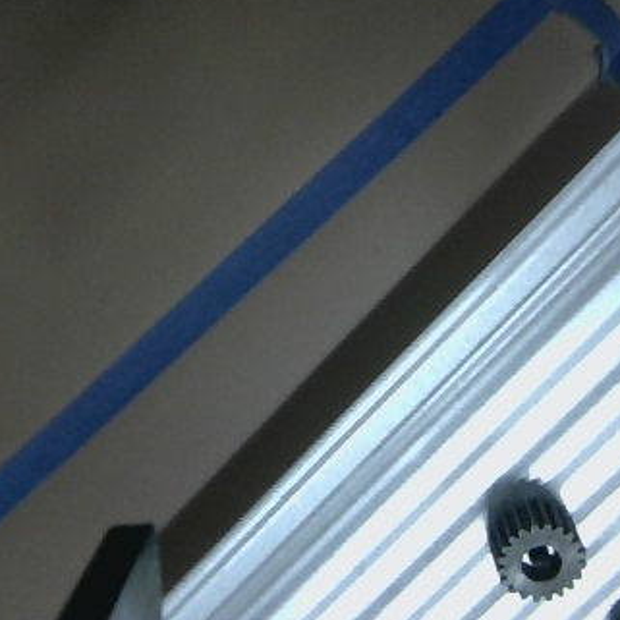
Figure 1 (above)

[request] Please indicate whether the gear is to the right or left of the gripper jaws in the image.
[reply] Right.
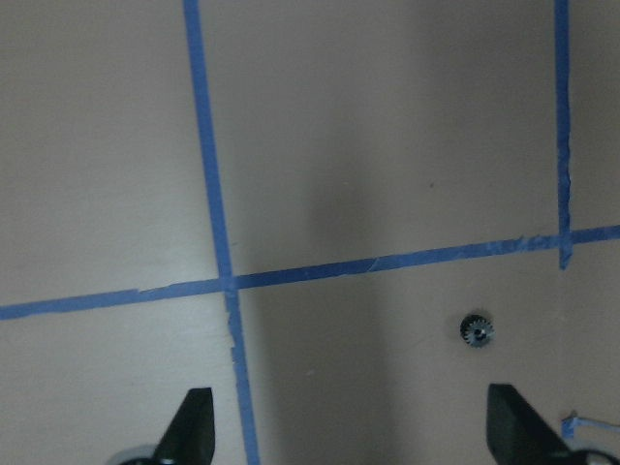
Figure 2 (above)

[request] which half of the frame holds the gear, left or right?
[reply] Right.
